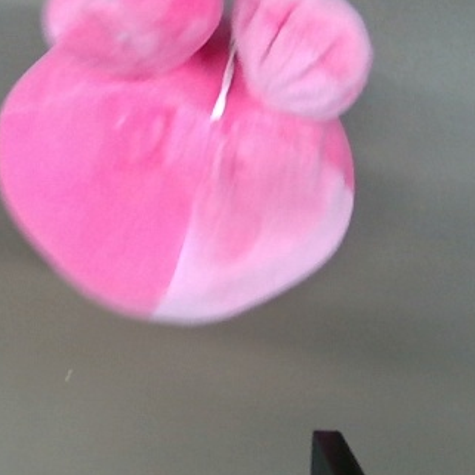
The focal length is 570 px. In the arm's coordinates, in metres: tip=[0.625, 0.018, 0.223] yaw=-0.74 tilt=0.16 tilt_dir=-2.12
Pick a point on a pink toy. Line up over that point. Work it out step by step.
Pink toy: pixel (175, 167)
Spot straight below the gripper: (154, 303)
Error right in the image ≈ 0.011 m
Error up in the image ≈ 0.067 m
Image right, in the arm's axes = (cos(yaw), sin(yaw)) = (cos(-0.74), sin(-0.74)) = (0.738, -0.674)
Image up, in the arm's axes = (-sin(yaw), cos(yaw)) = (0.674, 0.738)
Move = error right × image right + error up × image up = 0.011 × (0.738, -0.674) + 0.067 × (0.674, 0.738) = (0.053, 0.042) m
Target = tip + move = (0.625, 0.018) + (0.053, 0.042) = (0.678, 0.060) m
Length of the move = √(0.053² + 0.042²) = 0.068 m
Lined up before the move (within 0.02 m)? 0.068 ≥ 0.02, so no
